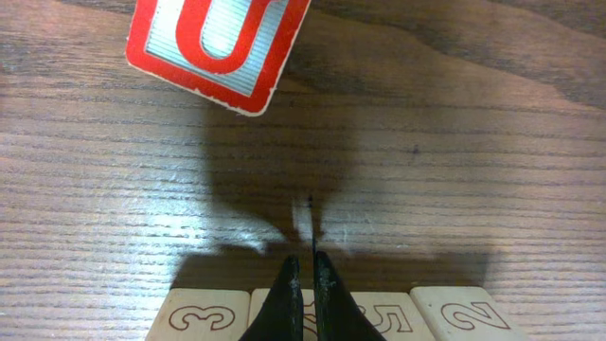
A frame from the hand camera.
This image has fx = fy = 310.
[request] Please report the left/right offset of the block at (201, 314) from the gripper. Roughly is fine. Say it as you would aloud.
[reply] Left three centimetres.
